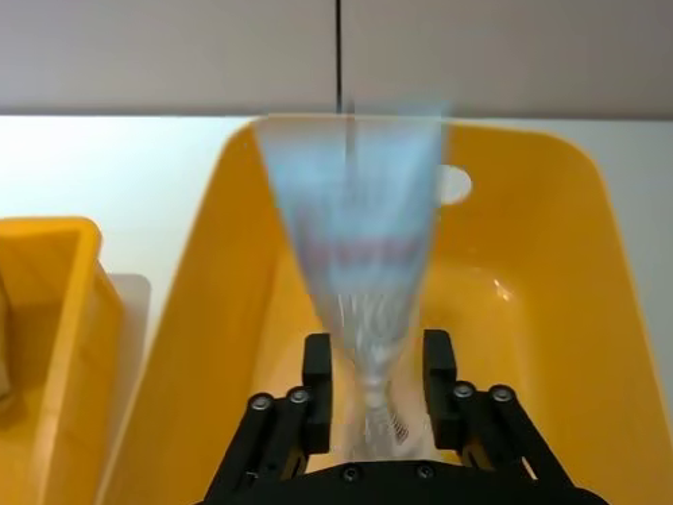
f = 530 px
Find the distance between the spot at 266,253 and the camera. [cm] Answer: 36.1 centimetres
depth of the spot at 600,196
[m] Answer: 0.271 metres
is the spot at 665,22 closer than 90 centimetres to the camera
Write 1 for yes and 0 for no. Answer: 1
